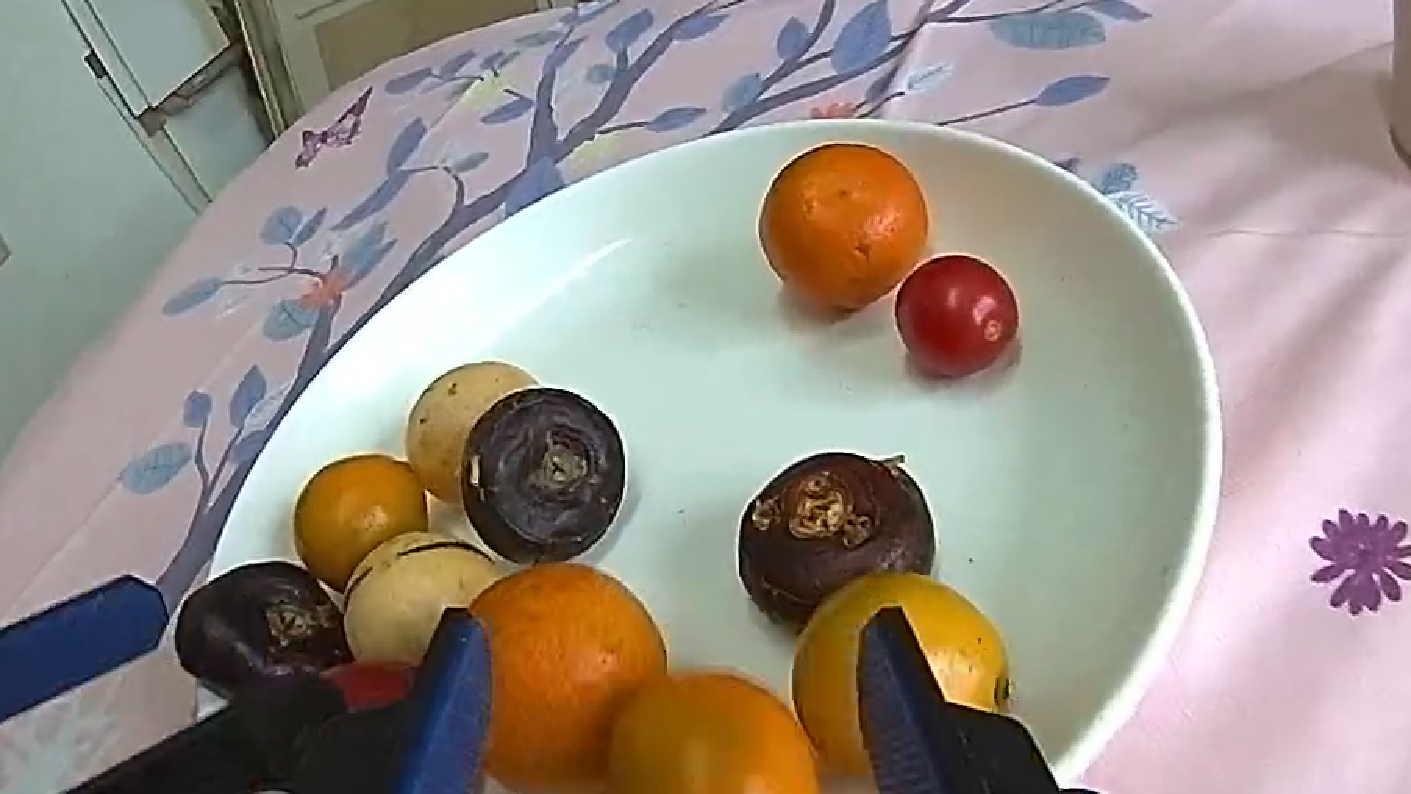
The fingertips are 7.0 cm off the table.
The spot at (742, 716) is 4.1 cm above the table.
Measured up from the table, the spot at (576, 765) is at 3.3 cm.
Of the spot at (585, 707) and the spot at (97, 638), the spot at (97, 638) is higher.
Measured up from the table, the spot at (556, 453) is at 3.2 cm.
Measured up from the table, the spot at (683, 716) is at 4.4 cm.
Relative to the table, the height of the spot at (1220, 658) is 0.0 cm.
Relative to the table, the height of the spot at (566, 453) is 3.0 cm.
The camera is 17.9 cm above the table.
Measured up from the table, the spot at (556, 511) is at 2.5 cm.
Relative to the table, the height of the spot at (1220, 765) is 0.0 cm.
